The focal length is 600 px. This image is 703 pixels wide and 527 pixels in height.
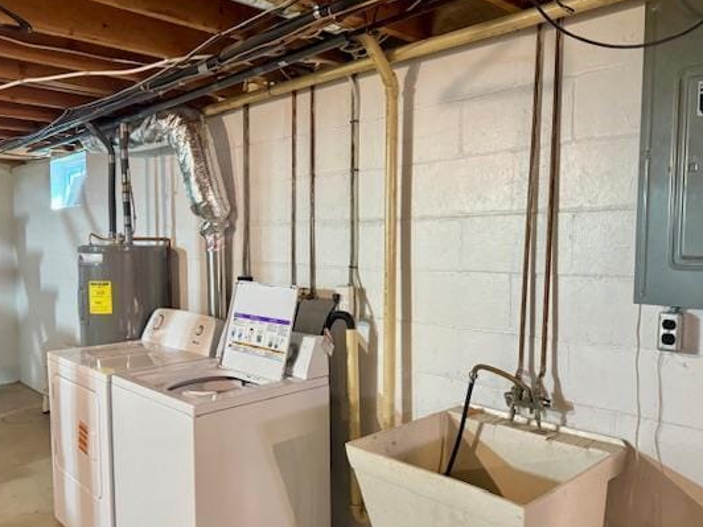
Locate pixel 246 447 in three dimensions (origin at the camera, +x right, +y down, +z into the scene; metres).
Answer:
(-0.39, 0.67, 2.17)

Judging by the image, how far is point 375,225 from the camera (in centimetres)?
248

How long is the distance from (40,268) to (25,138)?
1.71m

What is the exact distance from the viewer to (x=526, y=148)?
2024 millimetres

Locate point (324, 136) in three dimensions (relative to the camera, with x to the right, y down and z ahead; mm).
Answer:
(-121, -557, 2663)

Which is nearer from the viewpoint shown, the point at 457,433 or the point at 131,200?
the point at 457,433

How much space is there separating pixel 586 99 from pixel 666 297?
2.13 ft

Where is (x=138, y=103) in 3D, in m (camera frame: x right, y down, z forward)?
(-1.17, -0.88, 3.27)

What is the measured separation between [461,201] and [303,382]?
3.03 feet

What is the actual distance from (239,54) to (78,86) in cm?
120

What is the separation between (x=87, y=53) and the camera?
8.13ft

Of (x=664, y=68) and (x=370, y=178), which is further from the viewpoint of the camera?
(x=370, y=178)

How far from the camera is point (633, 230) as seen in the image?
1.80 m

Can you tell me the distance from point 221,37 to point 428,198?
973 millimetres

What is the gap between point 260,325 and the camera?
8.21ft

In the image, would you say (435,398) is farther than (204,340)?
No

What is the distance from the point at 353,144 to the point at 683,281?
137 centimetres

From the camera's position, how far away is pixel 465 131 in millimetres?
2184

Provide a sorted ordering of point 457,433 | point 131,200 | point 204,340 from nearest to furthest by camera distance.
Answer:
point 457,433 < point 204,340 < point 131,200

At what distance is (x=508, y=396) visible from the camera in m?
2.01

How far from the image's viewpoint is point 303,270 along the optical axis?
282 centimetres

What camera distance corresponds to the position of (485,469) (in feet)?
6.68

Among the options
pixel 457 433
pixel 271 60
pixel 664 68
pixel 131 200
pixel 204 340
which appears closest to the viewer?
pixel 664 68
